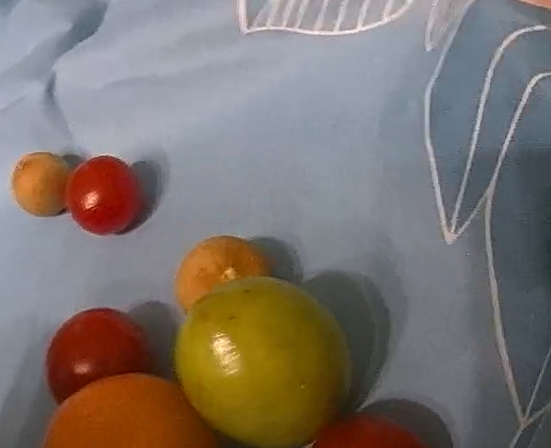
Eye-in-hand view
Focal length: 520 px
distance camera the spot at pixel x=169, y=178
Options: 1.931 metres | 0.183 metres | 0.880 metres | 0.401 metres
0.183 metres

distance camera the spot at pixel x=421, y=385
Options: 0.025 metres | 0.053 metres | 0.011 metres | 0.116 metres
0.116 metres

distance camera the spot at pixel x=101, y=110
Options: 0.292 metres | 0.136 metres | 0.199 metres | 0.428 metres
0.199 metres

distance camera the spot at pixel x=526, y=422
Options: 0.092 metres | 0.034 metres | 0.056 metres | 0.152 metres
0.092 metres

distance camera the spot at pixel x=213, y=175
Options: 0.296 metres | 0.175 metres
0.175 metres

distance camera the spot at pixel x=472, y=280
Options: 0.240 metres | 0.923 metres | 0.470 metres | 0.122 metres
0.122 metres

